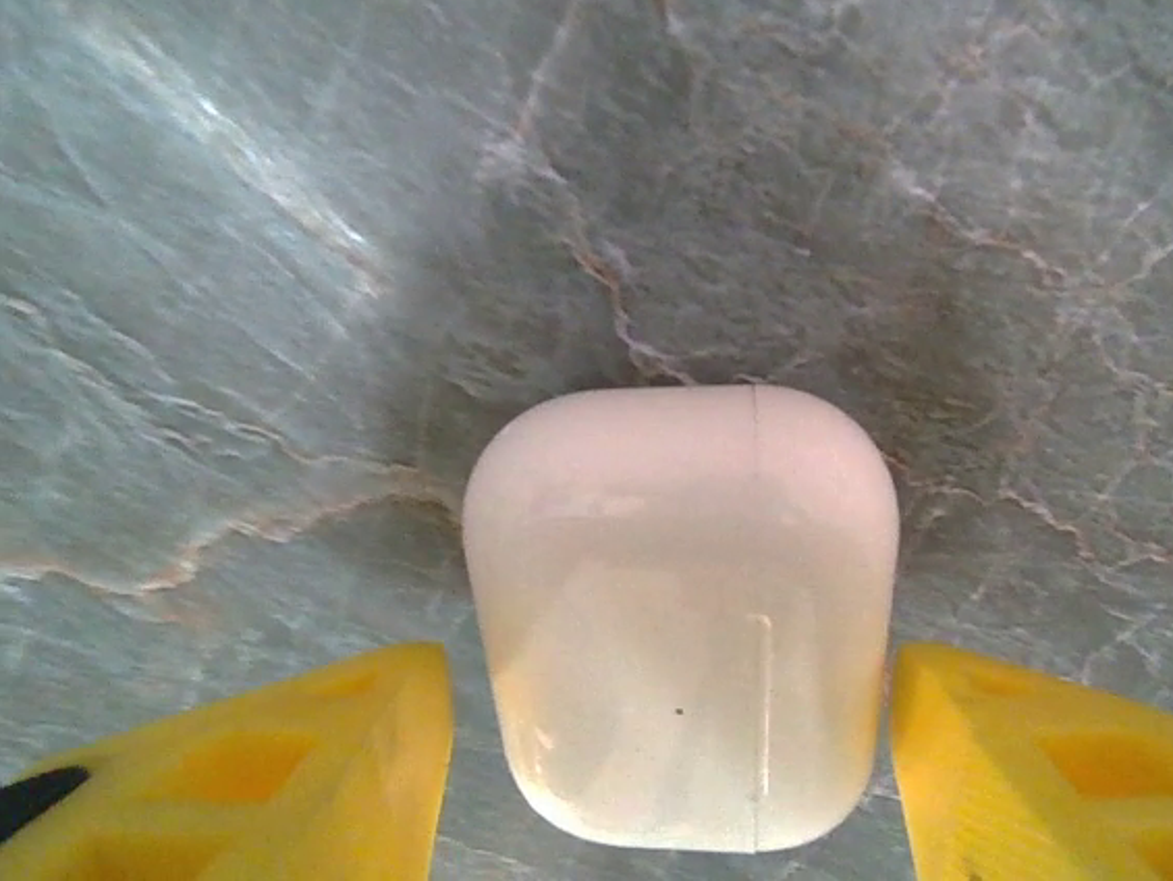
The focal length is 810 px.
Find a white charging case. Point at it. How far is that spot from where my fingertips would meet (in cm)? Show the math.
Where the fingertips would meet: at (671, 681), depth ≈ 9.3 cm
White charging case: at (682, 549), depth ≈ 7.6 cm
Ahead = object depth − fingertip depth = 7.6 − 9.3 = -1.7 cm
Right of the fingertips ≈ 0.1 cm
Down from the fingertips ≈ -1.9 cm
Distance = √(ahead² + right² + down²) = √((-1.7)² + 0.1² + (-1.9)²) = 2.6 cm
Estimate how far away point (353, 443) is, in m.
0.094
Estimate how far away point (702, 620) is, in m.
0.078
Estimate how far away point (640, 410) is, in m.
0.080
